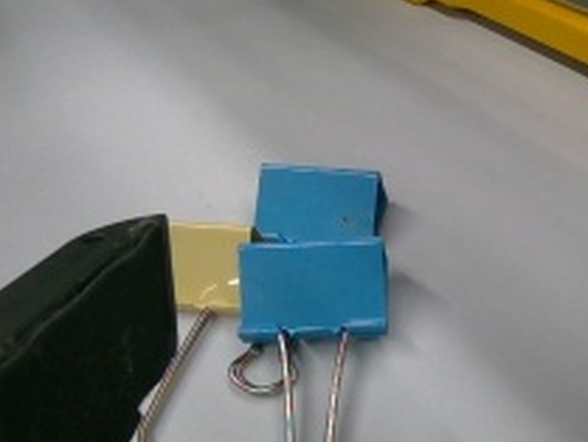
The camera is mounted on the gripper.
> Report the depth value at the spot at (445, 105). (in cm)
~25 cm
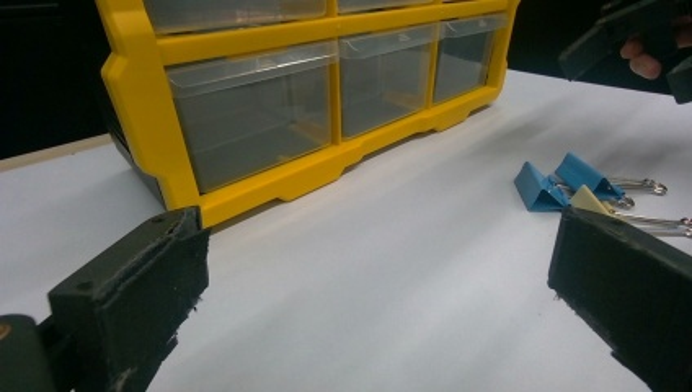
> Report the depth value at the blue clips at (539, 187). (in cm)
~25 cm
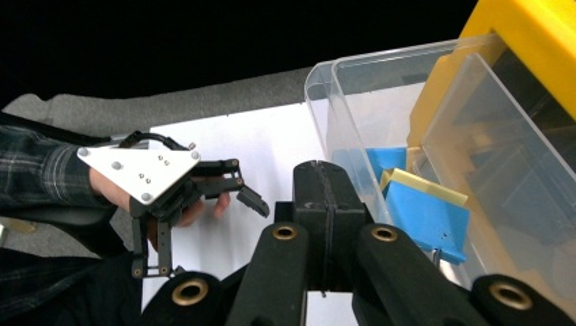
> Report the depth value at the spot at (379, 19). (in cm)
~107 cm
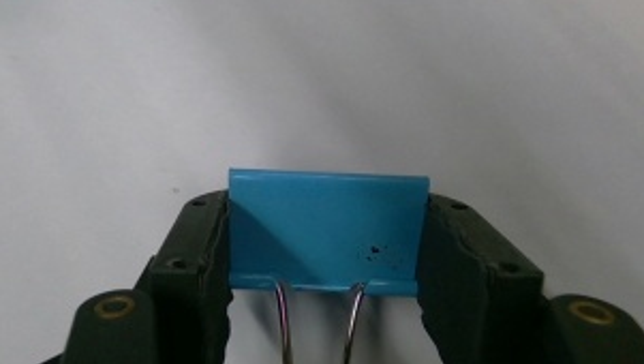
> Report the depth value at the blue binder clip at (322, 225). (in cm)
~9 cm
